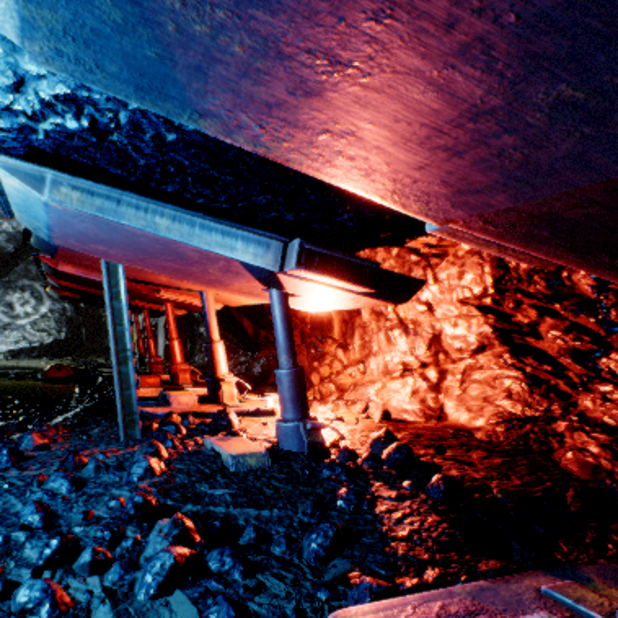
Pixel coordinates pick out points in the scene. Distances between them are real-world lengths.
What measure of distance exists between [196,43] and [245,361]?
11.0 metres

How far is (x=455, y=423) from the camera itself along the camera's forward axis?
5867mm

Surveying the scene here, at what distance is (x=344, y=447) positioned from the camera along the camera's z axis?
13.7ft

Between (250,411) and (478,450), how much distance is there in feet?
9.01

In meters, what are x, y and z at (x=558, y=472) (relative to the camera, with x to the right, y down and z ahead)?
(1.89, 1.27, 4.00)

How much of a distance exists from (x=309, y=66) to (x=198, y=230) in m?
2.25

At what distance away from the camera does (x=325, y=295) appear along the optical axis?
437 cm

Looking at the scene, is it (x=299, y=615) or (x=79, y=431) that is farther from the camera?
(x=79, y=431)

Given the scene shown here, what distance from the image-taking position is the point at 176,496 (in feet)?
11.1

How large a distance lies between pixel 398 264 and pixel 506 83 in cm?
523

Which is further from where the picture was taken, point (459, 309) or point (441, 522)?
point (459, 309)

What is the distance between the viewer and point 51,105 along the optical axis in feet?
8.86

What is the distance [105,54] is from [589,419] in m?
4.34

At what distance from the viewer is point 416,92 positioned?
1.35 m

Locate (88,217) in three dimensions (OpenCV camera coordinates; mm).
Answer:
(-1391, -551, 3296)

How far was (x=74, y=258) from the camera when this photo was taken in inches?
251

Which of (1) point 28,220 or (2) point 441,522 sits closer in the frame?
(2) point 441,522

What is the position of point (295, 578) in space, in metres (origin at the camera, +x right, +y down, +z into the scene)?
(-0.06, 1.35, 2.44)

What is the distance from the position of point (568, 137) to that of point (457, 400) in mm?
4945

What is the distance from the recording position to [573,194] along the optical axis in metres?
1.71

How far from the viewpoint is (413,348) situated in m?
6.57

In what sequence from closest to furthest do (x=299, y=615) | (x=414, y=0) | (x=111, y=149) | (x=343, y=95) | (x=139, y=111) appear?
(x=414, y=0) < (x=343, y=95) < (x=299, y=615) < (x=139, y=111) < (x=111, y=149)

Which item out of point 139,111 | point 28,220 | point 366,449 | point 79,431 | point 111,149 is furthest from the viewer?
point 79,431
